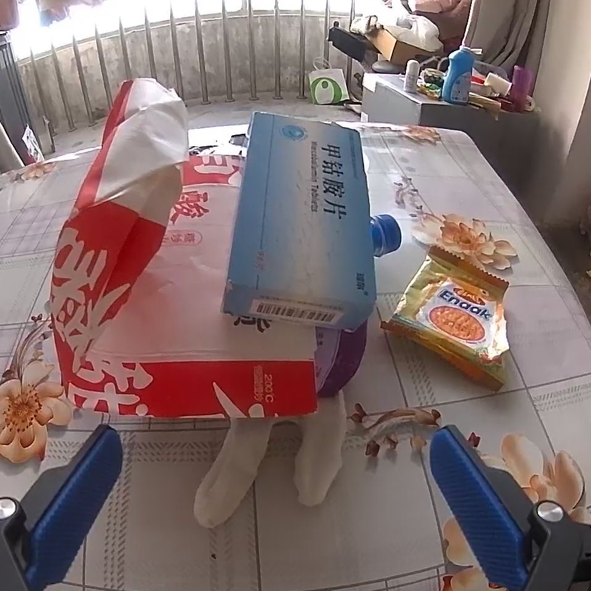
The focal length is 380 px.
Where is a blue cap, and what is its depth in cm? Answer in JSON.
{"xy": [386, 233], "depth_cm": 27.2}
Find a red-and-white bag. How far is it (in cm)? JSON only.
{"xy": [148, 307], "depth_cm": 19.2}
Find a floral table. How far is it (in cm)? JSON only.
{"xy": [161, 554], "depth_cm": 17.2}
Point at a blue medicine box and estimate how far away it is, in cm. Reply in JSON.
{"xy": [303, 221], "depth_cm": 18.6}
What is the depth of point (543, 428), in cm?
20.9
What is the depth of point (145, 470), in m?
0.204
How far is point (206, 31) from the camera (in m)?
1.689
